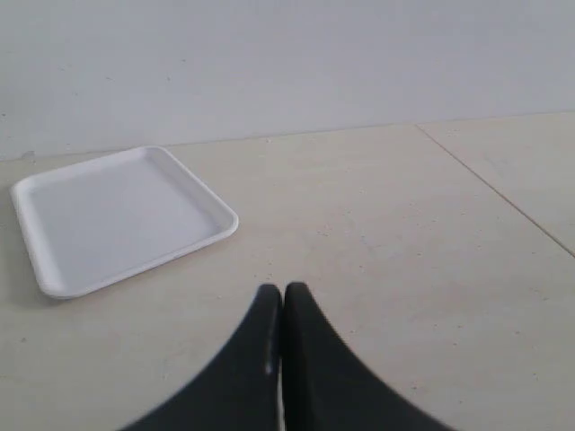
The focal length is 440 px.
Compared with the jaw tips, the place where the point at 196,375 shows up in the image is lower.
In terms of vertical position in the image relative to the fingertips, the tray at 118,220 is further up.
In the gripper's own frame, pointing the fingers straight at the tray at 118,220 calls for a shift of 0.183 meters to the left and 0.127 meters down.
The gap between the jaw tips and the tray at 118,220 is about 0.422 meters.
